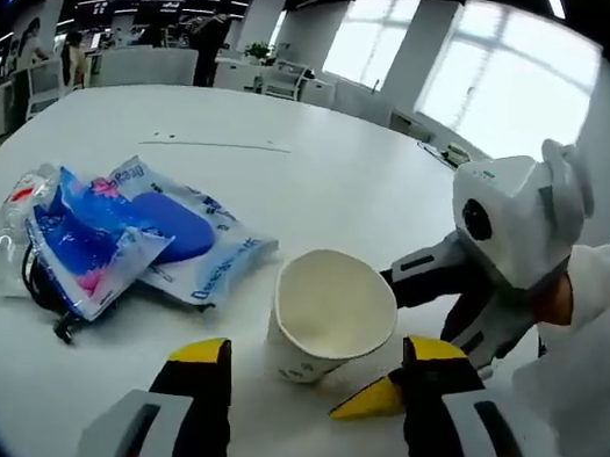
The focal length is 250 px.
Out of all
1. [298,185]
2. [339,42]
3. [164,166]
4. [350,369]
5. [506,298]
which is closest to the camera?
[506,298]

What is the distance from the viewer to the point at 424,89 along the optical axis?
7.314 feet

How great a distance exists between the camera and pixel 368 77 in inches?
118.59

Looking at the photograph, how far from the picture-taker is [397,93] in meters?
2.57

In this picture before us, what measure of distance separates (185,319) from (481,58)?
295.6cm

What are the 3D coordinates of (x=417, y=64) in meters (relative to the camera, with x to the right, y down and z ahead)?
(1.321, -1.993, 2.240)

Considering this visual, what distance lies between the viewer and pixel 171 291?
0.510 feet

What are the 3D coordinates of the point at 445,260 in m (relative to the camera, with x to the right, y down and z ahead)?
(0.097, 0.022, 0.149)

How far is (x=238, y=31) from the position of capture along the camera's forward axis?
158.35 inches

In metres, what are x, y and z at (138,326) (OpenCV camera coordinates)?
(-0.123, 0.071, 0.140)

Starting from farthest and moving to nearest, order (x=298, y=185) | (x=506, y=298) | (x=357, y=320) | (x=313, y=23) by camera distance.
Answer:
(x=313, y=23), (x=298, y=185), (x=357, y=320), (x=506, y=298)

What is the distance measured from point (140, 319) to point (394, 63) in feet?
11.54

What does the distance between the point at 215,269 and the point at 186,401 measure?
0.448 feet

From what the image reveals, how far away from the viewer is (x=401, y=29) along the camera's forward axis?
2346 millimetres

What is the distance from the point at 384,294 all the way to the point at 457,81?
2.83m

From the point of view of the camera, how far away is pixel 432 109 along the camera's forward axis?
2.22m

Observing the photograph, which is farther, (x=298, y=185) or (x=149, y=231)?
(x=298, y=185)

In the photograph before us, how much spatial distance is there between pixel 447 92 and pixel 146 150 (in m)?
2.79

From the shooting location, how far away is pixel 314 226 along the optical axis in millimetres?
302

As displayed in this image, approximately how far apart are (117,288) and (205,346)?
0.09m

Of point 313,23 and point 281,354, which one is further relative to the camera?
point 313,23

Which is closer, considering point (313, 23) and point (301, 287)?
point (301, 287)

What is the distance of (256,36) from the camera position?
166.30 inches
